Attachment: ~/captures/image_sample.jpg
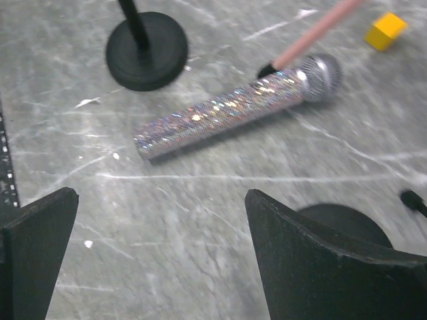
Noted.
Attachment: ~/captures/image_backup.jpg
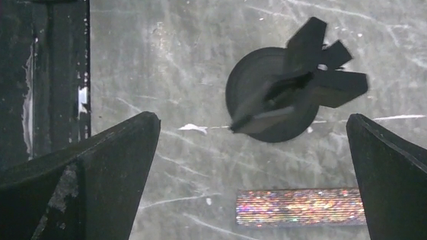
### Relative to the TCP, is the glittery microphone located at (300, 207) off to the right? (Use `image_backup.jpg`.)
yes

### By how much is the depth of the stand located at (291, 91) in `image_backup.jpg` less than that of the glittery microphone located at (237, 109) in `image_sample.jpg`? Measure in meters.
0.148

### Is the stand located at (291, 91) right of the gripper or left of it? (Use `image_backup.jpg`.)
right

